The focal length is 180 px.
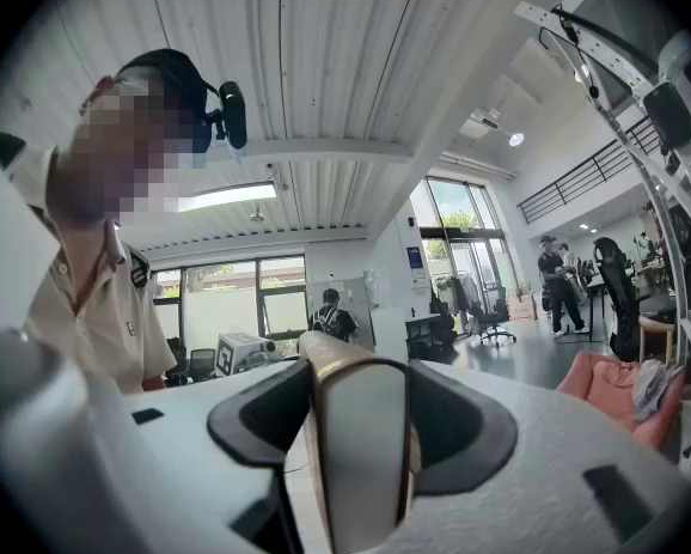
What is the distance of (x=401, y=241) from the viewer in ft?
11.316

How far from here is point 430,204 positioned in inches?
157.14

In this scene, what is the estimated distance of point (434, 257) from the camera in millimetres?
3677

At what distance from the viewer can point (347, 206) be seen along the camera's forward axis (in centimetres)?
262.8

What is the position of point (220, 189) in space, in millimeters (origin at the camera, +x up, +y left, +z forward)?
(813, 1180, 1417)

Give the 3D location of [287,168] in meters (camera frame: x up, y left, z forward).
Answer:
(1.174, 0.635, 1.741)

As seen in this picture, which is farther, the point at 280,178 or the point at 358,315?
the point at 358,315

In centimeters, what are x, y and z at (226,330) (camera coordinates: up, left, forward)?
(-99.0, 218.8, 294.1)

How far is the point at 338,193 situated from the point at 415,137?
1189mm

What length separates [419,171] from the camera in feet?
5.430

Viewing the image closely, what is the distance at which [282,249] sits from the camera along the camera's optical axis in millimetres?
3191

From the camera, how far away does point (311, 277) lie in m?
3.079

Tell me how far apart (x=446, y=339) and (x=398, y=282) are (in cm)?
137.9

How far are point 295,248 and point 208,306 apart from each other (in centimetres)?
204.6

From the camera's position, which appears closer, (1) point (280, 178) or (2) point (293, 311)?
(1) point (280, 178)

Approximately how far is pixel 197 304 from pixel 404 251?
4.177 metres

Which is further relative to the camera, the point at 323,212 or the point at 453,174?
the point at 453,174

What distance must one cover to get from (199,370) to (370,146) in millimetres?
4085

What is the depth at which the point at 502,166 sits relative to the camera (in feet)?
13.512

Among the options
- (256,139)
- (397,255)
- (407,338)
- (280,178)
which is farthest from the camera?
(397,255)

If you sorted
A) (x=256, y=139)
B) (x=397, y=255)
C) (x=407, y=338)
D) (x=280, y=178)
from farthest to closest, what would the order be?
(x=397, y=255)
(x=407, y=338)
(x=280, y=178)
(x=256, y=139)

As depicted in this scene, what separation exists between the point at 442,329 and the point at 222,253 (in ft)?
14.188

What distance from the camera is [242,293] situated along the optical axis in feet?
10.309
